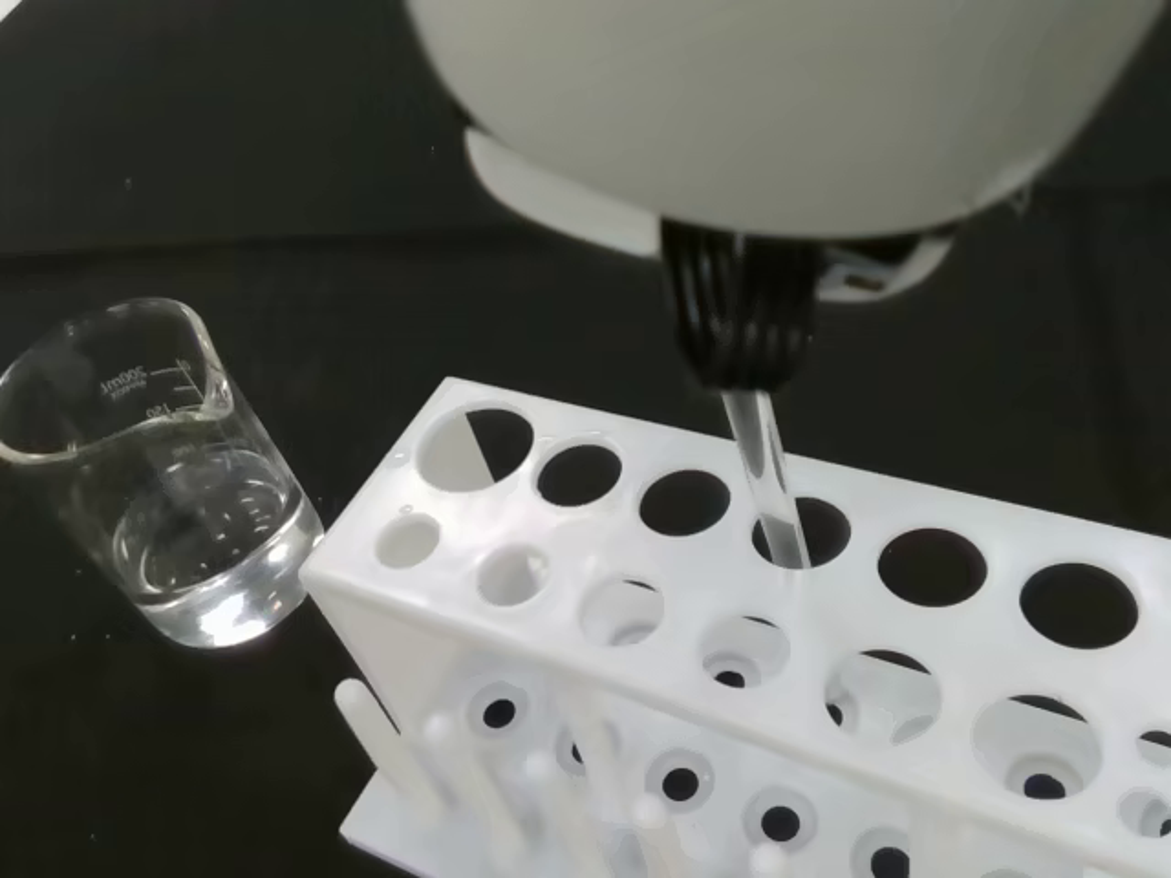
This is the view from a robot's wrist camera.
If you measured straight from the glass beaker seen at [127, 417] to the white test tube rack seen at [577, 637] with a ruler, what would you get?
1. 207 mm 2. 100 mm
1.
